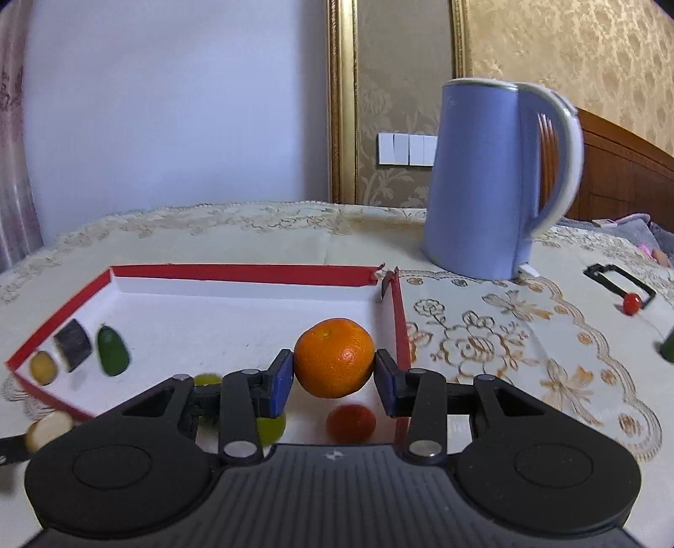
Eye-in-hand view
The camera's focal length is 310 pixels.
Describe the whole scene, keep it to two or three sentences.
A black two-jaw gripper is holding an orange above an open red-and-white box that has several small fruit- or vegetable-like items in it. The box sits on a cream tablecloth next to a light blue pitcher. Behind the table are a pale panel, gold trim, patterned wallpaper, white wall switches and a wooden headboard-like piece.
Which one is more in the foreground, the red box near [236, 274] or point [285, 504]?
Point [285, 504], it seems.
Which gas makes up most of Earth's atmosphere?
Nitrogen
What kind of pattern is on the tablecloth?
It has gold-brown flowers and bow-like shapes with a scalloped border.
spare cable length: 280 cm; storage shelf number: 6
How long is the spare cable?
280 cm
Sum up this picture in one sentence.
A black gripper holds an orange over a shallow white box with red edges on a table, with other small items and a blue pitcher around it.
